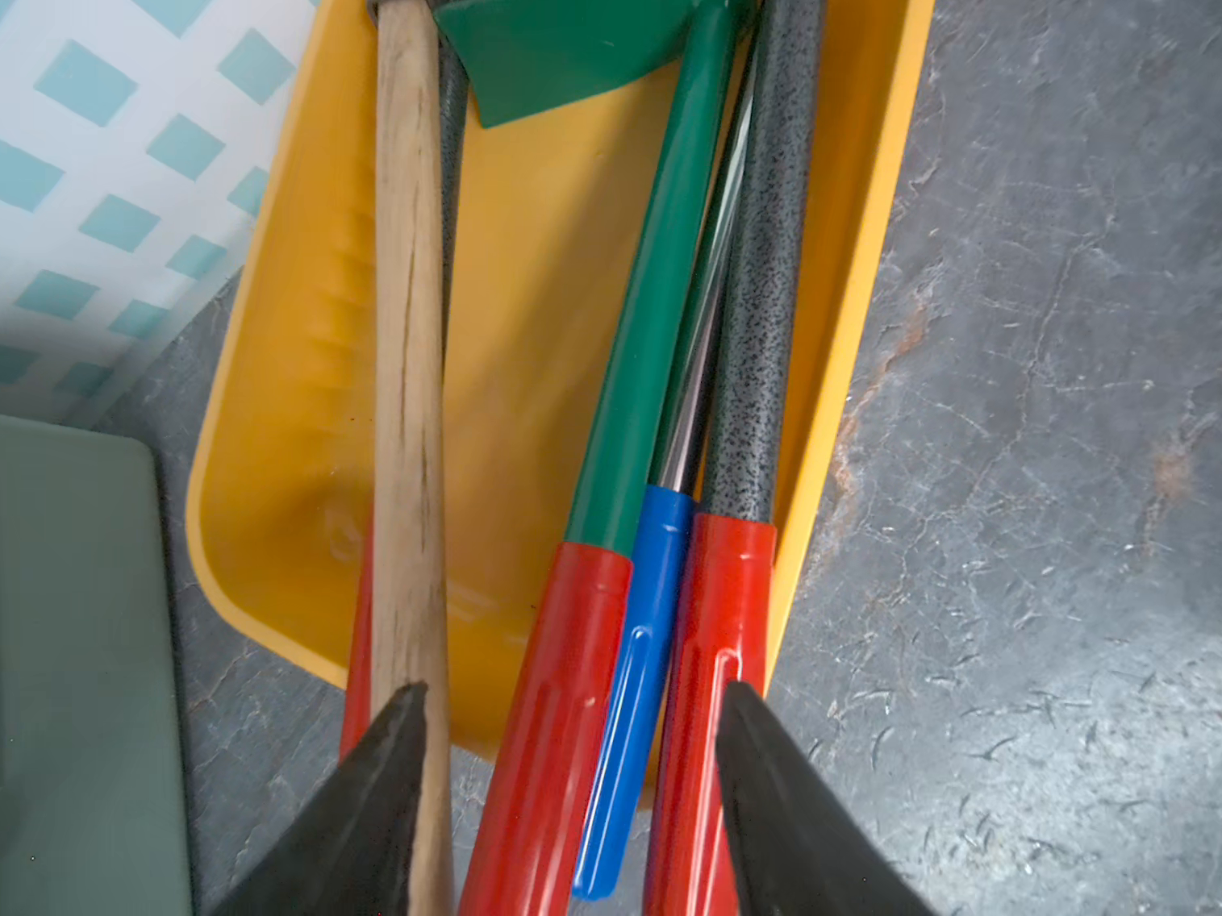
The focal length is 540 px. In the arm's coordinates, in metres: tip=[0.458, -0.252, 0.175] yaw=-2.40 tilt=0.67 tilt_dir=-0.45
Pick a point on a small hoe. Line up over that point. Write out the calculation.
Small hoe: pixel (658, 284)
Going straight down, the gripper lands at: (631, 639)
Error right in the image ≈ 0.010 m
Error up in the image ≈ 0.106 m
Image right, in the arm's axes = (cos(yaw), sin(yaw)) = (cos(-2.40), sin(-2.40)) = (-0.737, -0.675)
Image up, in the arm's axes = (-sin(yaw), cos(yaw)) = (0.675, -0.737)
Move = error right * image right + error up * image up = 0.010 * (-0.737, -0.675) + 0.106 * (0.675, -0.737) = (0.064, -0.085) m
Goal = tip + move = (0.458, -0.252) + (0.064, -0.085) = (0.522, -0.337) m
Distance to move = sqrt(0.064^2 + (-0.085)^2) = 0.106 m
Lined up before moving (within 0.02 m)? 0.106 >= 0.02, so no
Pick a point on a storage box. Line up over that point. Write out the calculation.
Storage box: pixel (281, 417)
Going straight down, the gripper lands at: (631, 639)
Error right in the image ≈ -0.172 m
Error up in the image ≈ 0.076 m
Image right, in the arm's axes = (cos(yaw), sin(yaw)) = (cos(-2.40), sin(-2.40)) = (-0.737, -0.675)
Image up, in the arm's axes = (-sin(yaw), cos(yaw)) = (0.675, -0.737)
Move = error right * image right + error up * image up = -0.172 * (-0.737, -0.675) + 0.076 * (0.675, -0.737) = (0.178, 0.060) m
Goal = tip + move = (0.458, -0.252) + (0.178, 0.060) = (0.636, -0.192) m
Distance to move = sqrt(0.178^2 + 0.060^2) = 0.188 m
Lined up before moving (within 0.02 m)? 0.188 >= 0.02, so no
